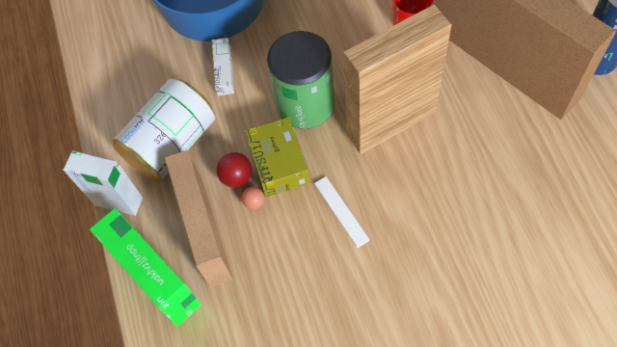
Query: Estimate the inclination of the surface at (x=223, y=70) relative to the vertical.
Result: approximately 90 deg
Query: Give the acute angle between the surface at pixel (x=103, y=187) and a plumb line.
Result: approximately 0 deg
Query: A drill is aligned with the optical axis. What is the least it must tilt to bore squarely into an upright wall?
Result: approximately 64 deg
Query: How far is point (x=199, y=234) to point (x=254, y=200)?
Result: approximately 3.8 inches
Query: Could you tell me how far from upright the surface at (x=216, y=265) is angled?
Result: approximately 0 deg
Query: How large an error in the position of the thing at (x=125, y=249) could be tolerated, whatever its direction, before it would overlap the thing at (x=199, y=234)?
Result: approximately 0.8 inches
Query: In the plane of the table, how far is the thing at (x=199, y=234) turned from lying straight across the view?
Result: approximately 71 deg
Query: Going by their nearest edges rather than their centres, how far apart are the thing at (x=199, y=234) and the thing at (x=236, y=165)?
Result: approximately 0.8 inches
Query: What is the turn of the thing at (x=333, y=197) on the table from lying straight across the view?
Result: approximately 59 deg
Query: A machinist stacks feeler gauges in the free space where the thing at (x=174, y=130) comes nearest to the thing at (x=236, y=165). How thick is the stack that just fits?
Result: approximately 1.6 inches
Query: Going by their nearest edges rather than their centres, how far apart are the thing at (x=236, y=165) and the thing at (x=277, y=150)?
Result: approximately 0.2 inches
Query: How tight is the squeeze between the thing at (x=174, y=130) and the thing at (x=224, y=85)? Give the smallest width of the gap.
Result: approximately 1.3 inches
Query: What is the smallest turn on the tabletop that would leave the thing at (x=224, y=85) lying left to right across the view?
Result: approximately 83 deg
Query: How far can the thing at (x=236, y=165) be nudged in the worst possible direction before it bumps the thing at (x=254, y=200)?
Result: approximately 0.3 inches
